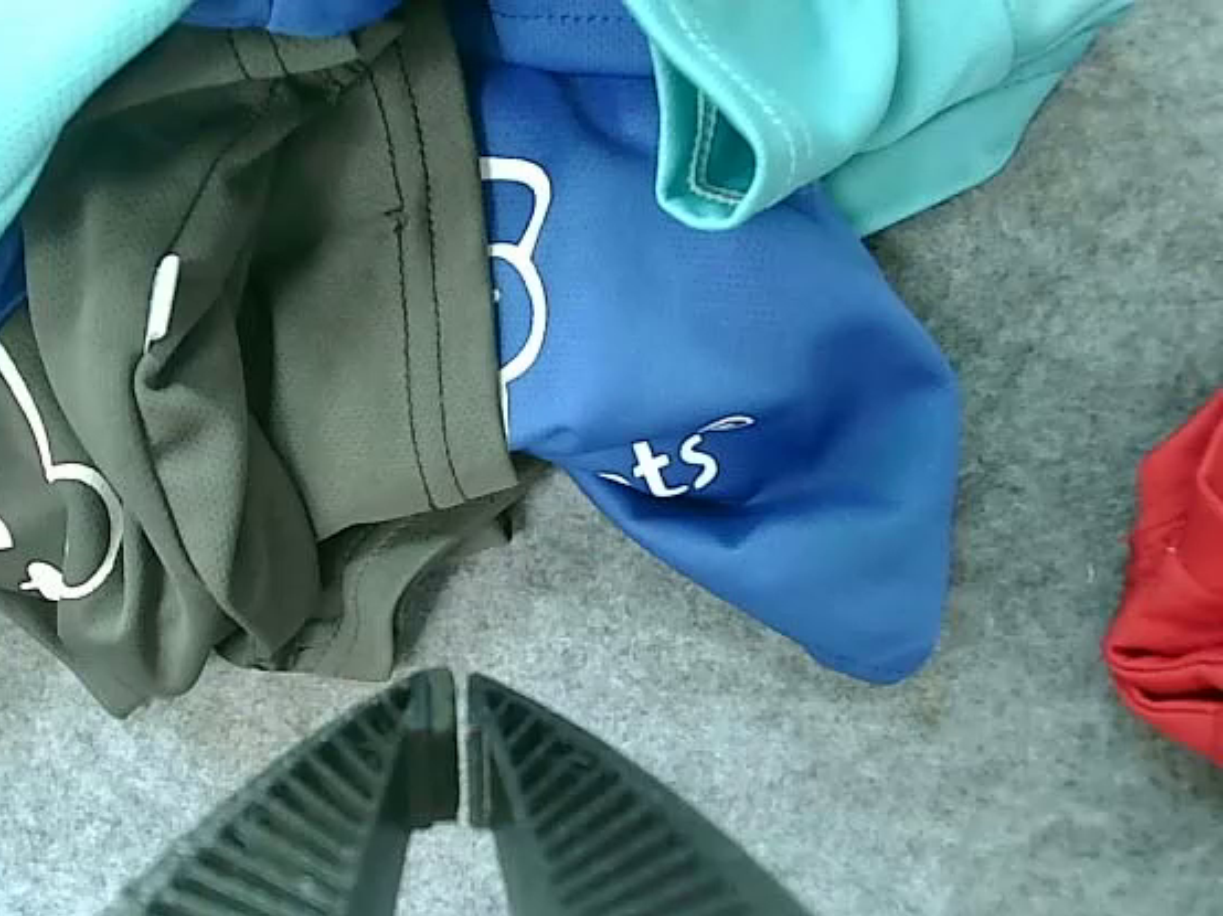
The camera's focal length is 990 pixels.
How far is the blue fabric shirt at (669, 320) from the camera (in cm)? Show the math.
True size ≈ 12.8 cm
Edges: (480, 144), (946, 580)
Size in the image = √((946 − 480)² + (580 − 144)²) = 638 px
Distance = focal length × true size ÷ size in the image = 990 × 12.8 ÷ 638 = 19.9 cm
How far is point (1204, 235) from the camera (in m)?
0.219
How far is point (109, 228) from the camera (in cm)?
17.5
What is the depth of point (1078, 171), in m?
0.222
